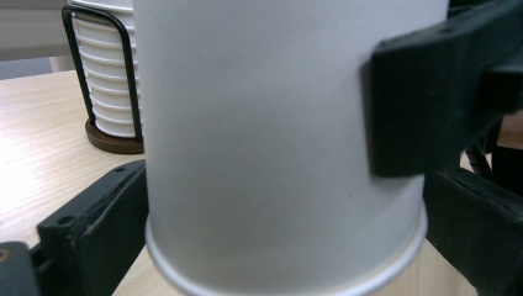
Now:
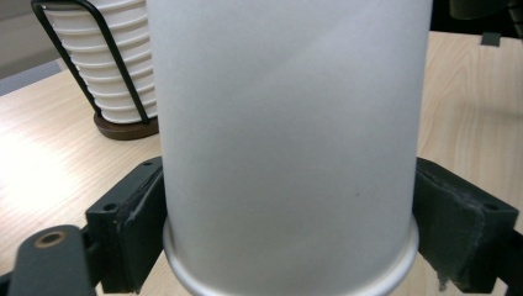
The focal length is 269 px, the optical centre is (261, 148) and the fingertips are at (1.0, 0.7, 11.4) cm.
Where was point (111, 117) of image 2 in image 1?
[104, 127]
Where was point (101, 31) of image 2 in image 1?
[123, 48]
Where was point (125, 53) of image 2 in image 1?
[137, 72]
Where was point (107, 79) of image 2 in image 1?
[113, 91]
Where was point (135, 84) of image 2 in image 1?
[139, 102]
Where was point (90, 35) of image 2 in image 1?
[110, 49]
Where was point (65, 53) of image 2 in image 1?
[79, 58]
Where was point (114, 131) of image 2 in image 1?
[104, 141]
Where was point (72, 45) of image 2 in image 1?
[88, 52]
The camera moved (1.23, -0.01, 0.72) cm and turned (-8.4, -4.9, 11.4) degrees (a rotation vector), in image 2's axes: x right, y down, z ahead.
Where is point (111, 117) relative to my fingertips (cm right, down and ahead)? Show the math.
In image 1: (104, 127)
Lens distortion: small
Without the rotation = (104, 127) rotated by (8.4, 4.9, -11.4) degrees = (127, 117)
Disparity in x = 127 − 111 = 16 px
Pixels from centre = 127 − 261 = -134 px
Depth = (focal length × move right − pixels from centre × move ahead) ÷ disparity = (269 × 1.23 − (-134) × 0.72) ÷ 16 = (330.87 − (-96.48)) ÷ 16 = 427.35 ÷ 16 = 26.7 cm
Right of the camera ≈ -15.0 cm
Down from the camera ≈ -3.1 cm
From the fingertips = (right, down, depth) − fingertips = (-15.0, -3.1, 26.7) − (1.0, 0.7, 11.4) = (-16.0, -3.8, 15.3) cm
Is that point where the fingertips would close? no
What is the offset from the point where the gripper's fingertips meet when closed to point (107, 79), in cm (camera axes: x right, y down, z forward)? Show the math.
In image 1: (113, 91)
Lens distortion: small
Without the rotation = (113, 91) rotated by (8.4, 4.9, -11.4) degrees = (125, 80)
Disparity in x = 125 − 107 = 18 px
Pixels from centre = 125 − 261 = -136 px
Depth = (focal length × move right − pixels from centre × move ahead) ÷ disparity = (269 × 1.23 − (-136) × 0.72) ÷ 18 = (330.87 − (-97.92)) ÷ 18 = 428.79 ÷ 18 = 23.8 cm
Right of the camera = (x − centre x) × depth ÷ focal length = (107 − 261) × 23.8 ÷ 269 = -13.6 cm
Down from the camera = (y − centre y) × depth ÷ focal length = (79 − 148) × 23.8 ÷ 269 = -6.1 cm
From the fingertips = (right, down, depth) − fingertips = (-13.6, -6.1, 23.8) − (1.0, 0.7, 11.4) = (-14.6, -6.8, 12.4) cm
Is that point where the fingertips would close? no
